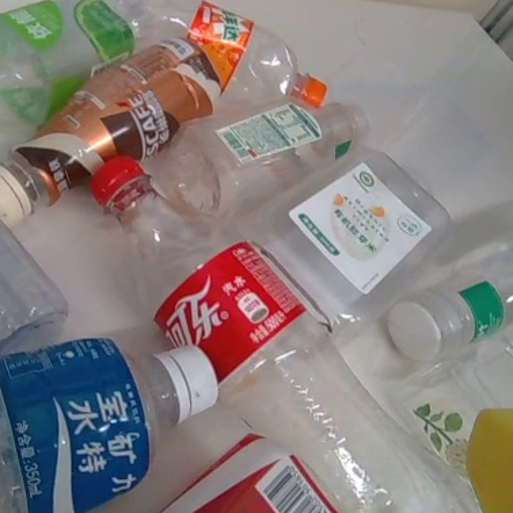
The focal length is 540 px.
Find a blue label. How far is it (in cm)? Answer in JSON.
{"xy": [72, 396], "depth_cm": 18.9}
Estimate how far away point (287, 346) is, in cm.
23.6
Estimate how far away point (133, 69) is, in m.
0.310
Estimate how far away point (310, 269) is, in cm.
27.6
